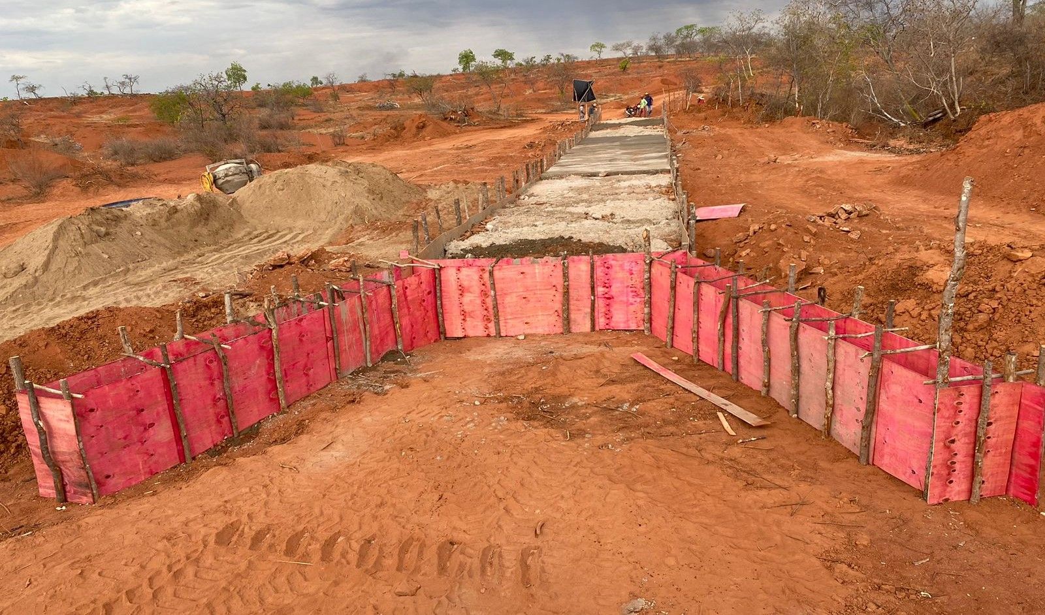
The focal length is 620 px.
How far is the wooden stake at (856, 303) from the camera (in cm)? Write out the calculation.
Opposite edges: (860, 285), (855, 318)
Real span: about 40.6 cm
Span in the image = sqrt((860 - 855)^2 + (318 - 285)^2) = 33 px
Depth = focal length * real span / span in the image = 620 * 40.6 / 33 = 762.8 cm
